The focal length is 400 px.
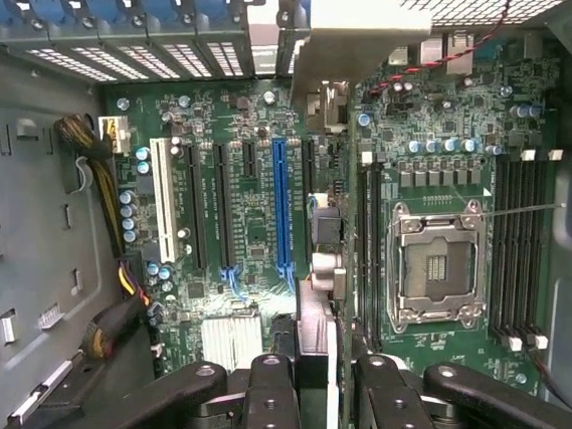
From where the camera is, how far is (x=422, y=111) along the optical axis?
28.1 cm

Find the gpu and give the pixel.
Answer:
[321, 233]

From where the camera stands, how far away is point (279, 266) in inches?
11.42

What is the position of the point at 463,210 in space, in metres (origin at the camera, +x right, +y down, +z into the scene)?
(0.133, -0.003, 0.293)

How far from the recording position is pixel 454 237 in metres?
0.29

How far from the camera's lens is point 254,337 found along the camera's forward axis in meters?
0.30

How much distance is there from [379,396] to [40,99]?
0.21 metres

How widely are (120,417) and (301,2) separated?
0.514ft

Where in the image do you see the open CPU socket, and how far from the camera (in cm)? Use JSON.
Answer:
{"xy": [434, 266], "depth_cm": 29.8}

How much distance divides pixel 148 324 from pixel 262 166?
0.14 meters

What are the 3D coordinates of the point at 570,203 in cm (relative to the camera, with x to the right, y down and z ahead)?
(21.0, -0.8, 28.6)

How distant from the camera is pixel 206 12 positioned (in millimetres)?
159

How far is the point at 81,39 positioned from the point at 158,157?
0.11 m

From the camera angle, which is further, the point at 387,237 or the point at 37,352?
the point at 387,237

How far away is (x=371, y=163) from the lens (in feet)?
0.88

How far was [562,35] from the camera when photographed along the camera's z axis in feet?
0.74

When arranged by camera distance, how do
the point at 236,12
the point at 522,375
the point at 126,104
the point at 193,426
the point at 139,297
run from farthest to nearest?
the point at 522,375 → the point at 126,104 → the point at 139,297 → the point at 236,12 → the point at 193,426

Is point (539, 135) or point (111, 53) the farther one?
point (539, 135)

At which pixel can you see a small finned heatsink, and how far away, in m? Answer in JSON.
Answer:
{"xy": [231, 337], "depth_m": 0.297}

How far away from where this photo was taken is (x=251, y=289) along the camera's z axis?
0.971 feet
